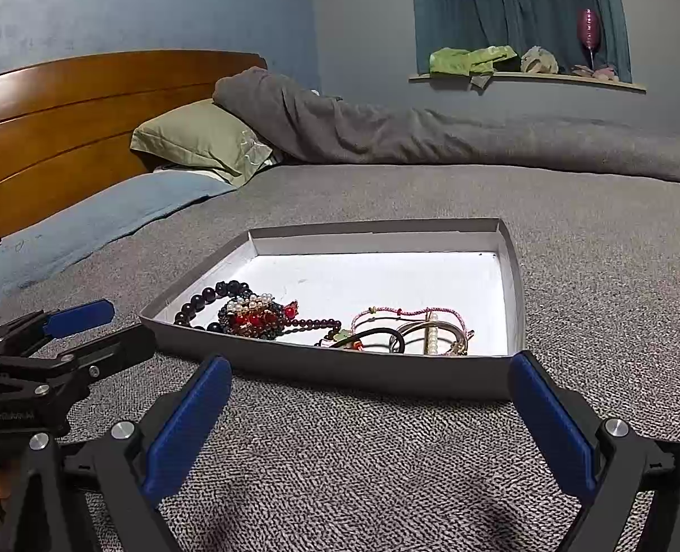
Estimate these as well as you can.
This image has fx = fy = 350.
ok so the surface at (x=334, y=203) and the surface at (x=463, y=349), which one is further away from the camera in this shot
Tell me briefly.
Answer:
I'd go with the surface at (x=334, y=203).
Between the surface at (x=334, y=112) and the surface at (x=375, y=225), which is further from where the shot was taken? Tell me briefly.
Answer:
That's the surface at (x=334, y=112).
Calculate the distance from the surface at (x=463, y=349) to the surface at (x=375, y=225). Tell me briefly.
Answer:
~18.3 centimeters
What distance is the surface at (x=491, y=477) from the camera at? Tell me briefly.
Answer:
About 12.7 centimeters from the camera.
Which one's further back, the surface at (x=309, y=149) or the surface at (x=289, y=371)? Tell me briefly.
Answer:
The surface at (x=309, y=149) is the farther one.
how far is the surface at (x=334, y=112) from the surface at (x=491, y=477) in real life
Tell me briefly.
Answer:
I'd say 100.6 centimeters.
